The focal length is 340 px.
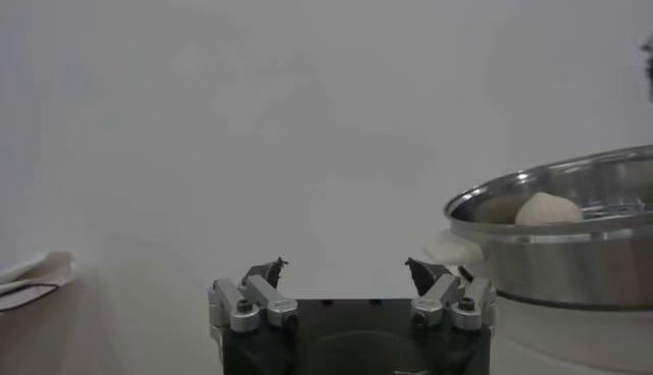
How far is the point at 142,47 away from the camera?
1.984ft

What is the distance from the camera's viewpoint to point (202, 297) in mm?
664

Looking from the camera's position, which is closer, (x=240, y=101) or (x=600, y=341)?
(x=600, y=341)

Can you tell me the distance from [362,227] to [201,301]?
0.352 metres

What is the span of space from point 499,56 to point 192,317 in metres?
0.798

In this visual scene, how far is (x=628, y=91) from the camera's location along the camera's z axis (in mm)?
671

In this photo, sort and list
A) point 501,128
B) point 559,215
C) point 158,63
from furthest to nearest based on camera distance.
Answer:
point 501,128 → point 158,63 → point 559,215

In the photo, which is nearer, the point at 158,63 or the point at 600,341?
the point at 600,341

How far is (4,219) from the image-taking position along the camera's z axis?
61.7cm

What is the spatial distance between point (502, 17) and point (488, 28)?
3.4cm

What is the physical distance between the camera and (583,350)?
0.919ft

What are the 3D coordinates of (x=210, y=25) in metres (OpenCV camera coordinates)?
(-0.215, -0.299, 0.611)

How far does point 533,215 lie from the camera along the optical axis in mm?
417

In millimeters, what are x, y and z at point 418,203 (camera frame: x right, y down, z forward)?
(181, 28, 671)

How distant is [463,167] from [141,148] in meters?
0.623

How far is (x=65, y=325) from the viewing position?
0.653 meters

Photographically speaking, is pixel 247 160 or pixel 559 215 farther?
pixel 247 160

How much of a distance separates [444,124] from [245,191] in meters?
0.409

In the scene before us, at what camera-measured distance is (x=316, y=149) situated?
25.50 inches

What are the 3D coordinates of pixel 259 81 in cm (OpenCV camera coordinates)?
(-12.8, -20.2, 62.7)

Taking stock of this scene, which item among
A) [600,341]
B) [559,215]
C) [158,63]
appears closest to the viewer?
[600,341]

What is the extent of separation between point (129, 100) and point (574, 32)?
86.7 centimetres

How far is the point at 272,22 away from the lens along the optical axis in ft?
2.033
